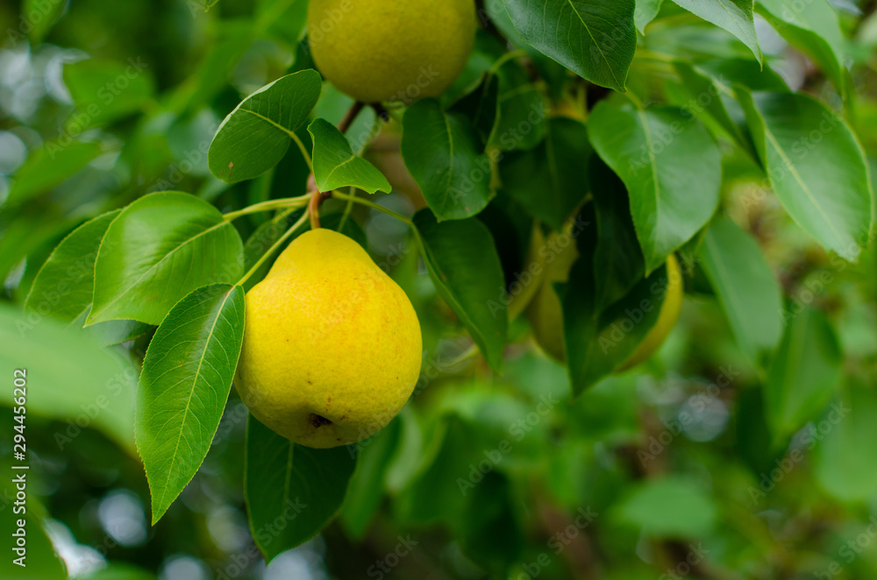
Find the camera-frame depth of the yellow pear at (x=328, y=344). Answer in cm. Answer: 36.2 cm
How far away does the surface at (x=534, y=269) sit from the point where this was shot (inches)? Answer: 20.5 in
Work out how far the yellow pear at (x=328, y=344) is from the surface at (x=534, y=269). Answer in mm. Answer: 184 mm
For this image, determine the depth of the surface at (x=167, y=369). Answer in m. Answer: 0.369 m
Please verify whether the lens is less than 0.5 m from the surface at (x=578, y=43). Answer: yes
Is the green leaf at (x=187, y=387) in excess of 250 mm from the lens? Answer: yes
